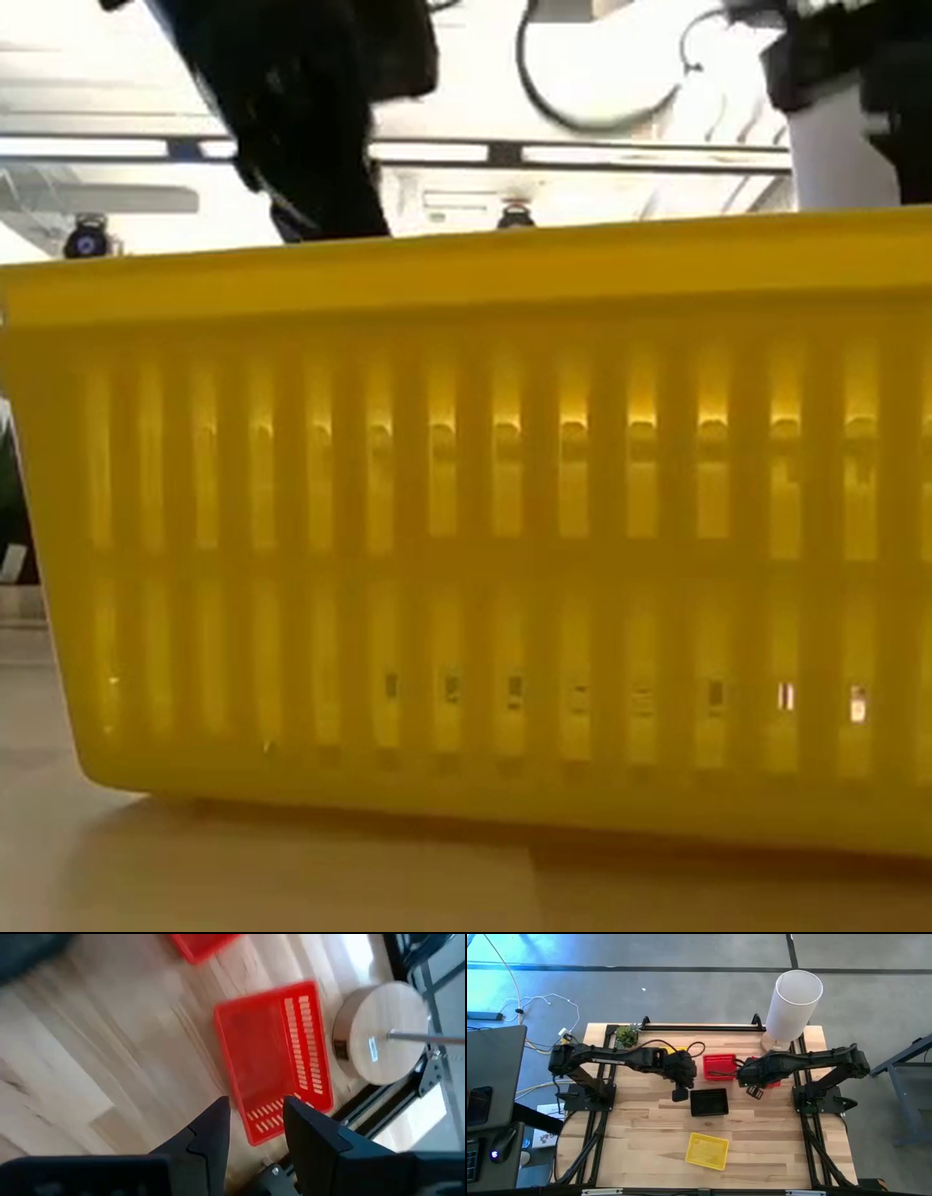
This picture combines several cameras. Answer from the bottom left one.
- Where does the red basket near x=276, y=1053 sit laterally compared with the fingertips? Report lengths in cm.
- 4.1 cm right
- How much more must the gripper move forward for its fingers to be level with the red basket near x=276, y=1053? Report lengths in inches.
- approximately 7.6 in
